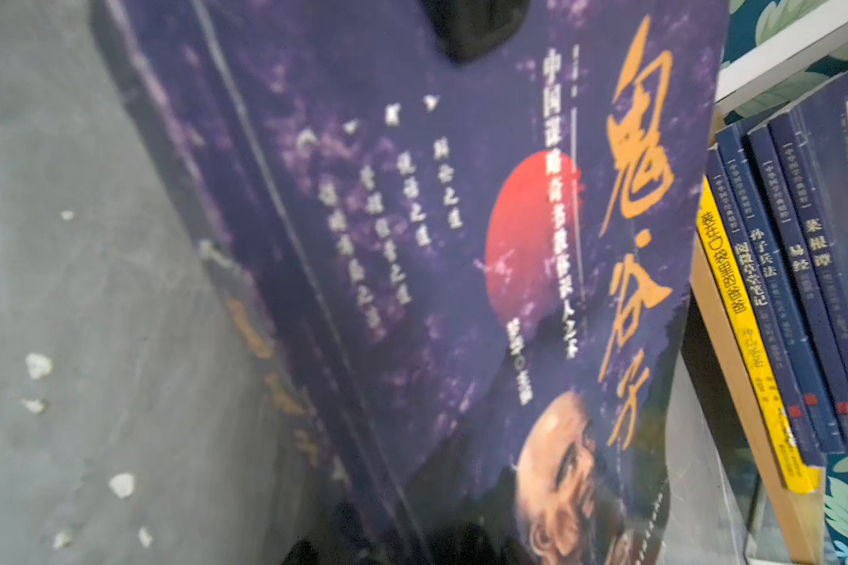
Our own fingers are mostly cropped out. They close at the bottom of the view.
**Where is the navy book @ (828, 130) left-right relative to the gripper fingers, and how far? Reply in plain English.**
About 23.8 cm to the right.

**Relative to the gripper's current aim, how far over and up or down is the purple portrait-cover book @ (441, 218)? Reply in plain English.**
Shift 0.9 cm to the right and 7.2 cm up.

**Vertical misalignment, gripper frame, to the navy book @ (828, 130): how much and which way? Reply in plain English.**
Jog 8.4 cm up.

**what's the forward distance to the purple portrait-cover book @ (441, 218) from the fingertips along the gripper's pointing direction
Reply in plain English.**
1.3 cm in the pointing direction.

